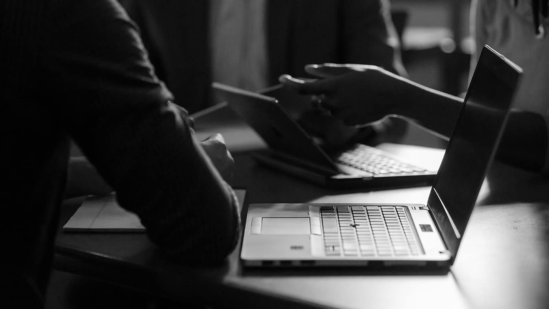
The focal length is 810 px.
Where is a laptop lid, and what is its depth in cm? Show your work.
Position in the image: (472, 144)
Endpoints: (452, 256), (502, 55)
Size in pixels = √((502 − 452)² + (256 − 55)²) = 207 px
Real size ≈ 22.5 cm
Depth = focal length × real size / size in pixels = 810 × 22.5 / 207 = 88.0 cm
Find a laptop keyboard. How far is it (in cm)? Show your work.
Position in the image: (367, 231)
Endpoints: (322, 226), (415, 237)
Size in pixels = √((415 − 322)² + (237 − 226)²) = 94 px
Real size ≈ 10.4 cm
Depth = focal length × real size / size in pixels = 810 × 10.4 / 94 = 89.6 cm
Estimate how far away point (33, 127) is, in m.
0.780
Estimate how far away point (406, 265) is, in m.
0.841
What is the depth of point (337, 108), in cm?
115.9
